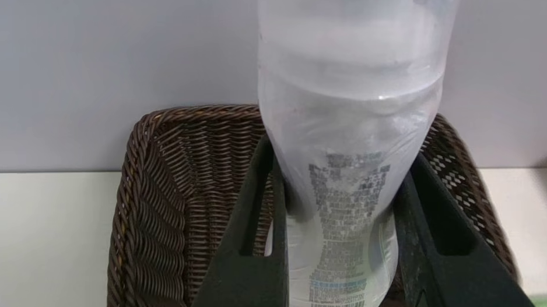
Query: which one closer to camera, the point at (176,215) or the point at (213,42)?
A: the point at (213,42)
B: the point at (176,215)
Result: A: the point at (213,42)
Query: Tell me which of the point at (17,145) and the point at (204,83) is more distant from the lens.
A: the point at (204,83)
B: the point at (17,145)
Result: B: the point at (17,145)
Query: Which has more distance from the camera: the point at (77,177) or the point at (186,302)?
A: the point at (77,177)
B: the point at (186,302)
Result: A: the point at (77,177)
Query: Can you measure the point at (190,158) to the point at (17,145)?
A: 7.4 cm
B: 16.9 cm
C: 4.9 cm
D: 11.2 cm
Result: B: 16.9 cm
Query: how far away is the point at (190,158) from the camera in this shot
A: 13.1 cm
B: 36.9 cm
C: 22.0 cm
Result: B: 36.9 cm
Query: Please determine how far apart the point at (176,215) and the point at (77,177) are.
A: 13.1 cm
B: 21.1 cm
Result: A: 13.1 cm
